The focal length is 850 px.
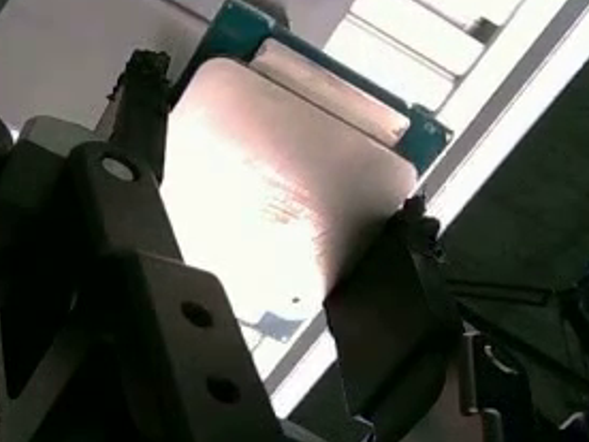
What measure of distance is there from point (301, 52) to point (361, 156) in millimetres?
20

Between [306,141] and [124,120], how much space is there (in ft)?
0.100

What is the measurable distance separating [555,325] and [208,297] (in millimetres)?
1343

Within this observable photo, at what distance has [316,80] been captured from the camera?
0.449 ft

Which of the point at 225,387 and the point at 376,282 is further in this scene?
the point at 376,282

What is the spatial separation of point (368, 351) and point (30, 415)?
0.211 ft

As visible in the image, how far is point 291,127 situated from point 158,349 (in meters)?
0.066

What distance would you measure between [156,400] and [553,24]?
289mm

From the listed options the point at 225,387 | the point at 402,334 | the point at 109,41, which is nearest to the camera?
the point at 225,387

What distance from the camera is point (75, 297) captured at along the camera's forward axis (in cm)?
9.3

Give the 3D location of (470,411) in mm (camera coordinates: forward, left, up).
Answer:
(107, -21, -23)

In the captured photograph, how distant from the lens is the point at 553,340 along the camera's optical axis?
1376mm

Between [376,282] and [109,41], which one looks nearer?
[376,282]

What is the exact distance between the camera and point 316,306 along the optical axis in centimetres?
15.6

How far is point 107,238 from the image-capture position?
92 millimetres

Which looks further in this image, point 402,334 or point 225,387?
point 402,334

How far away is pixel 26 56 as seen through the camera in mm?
309

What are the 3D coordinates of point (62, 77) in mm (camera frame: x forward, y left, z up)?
(315, 88, 54)

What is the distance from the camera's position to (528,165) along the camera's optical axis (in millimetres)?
1321

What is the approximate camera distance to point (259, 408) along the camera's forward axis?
7.8 cm

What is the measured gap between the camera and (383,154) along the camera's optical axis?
14.1cm

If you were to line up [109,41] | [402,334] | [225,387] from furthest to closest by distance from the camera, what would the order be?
[109,41]
[402,334]
[225,387]

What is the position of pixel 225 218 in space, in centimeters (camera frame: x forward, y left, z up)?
(14.4, 1.2, 0.0)
